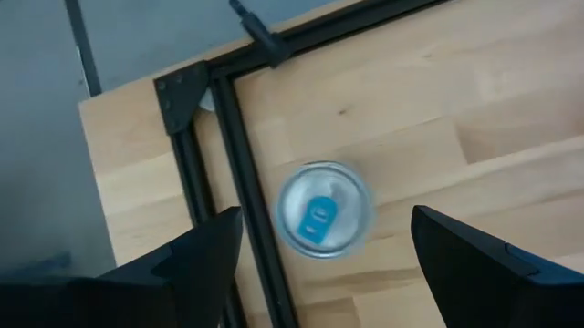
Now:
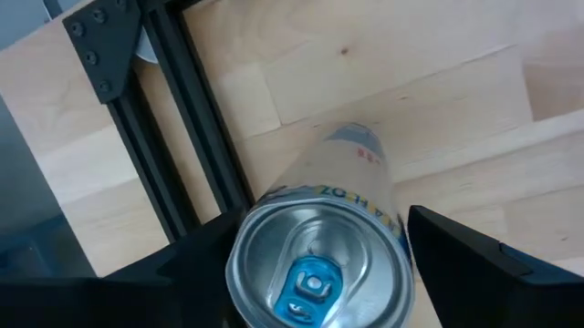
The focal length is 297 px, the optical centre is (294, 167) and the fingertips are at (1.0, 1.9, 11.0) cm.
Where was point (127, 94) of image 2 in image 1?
[188, 130]
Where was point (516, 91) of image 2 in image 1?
[454, 144]
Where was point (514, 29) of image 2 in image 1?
[447, 104]
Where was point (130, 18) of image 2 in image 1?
[200, 82]
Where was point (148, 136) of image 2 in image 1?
[195, 161]
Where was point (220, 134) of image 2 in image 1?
[251, 164]
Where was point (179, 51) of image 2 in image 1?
[230, 104]
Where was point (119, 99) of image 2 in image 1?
[181, 133]
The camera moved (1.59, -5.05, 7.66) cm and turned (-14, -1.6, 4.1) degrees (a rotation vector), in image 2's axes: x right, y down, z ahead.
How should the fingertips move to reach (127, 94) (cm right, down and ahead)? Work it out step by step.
Same point in image 1: (188, 130)
Lens distortion: small
With the camera's turn undone = (188, 130) rotated by (14, 1.6, -4.1) degrees = (186, 61)
Parallax in x = 186 - 127 = 59 px
Pixels from centre = 186 - 294 = -108 px
Depth = (focal length * move right - pixels from centre * move ahead) / parallax = (297 * 1.59 - (-108) * 7.66) / 59 = (472.23 - (-827.28)) / 59 = 1299.51 / 59 = 22.0 cm
Right of the camera: about -12.5 cm
Down from the camera: about -5.5 cm
Offset = (right, down, depth) - fingertips = (-12.5, -5.5, 22.0) - (1.0, 1.9, 11.0) = (-13.5, -7.4, 11.0) cm
Between the fingers? no
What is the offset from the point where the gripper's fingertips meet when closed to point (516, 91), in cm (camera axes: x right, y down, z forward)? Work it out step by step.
Same point in image 1: (454, 144)
Lens distortion: small
With the camera's turn undone = (454, 144) rotated by (14, 1.6, -4.1) degrees = (469, 54)
Parallax in x = 469 - 516 = -47 px
Pixels from centre = 469 - 294 = 175 px
Depth = (focal length * move right - pixels from centre * move ahead) / parallax = (297 * 1.59 - 175 * 7.66) / (-47) = (472.23 - 1340.5) / (-47) = -868.27 / (-47) = 18.5 cm
Right of the camera: about 14.1 cm
Down from the camera: about -4.8 cm
Offset = (right, down, depth) - fingertips = (14.1, -4.8, 18.5) - (1.0, 1.9, 11.0) = (13.1, -6.7, 7.5) cm
Between the fingers? no
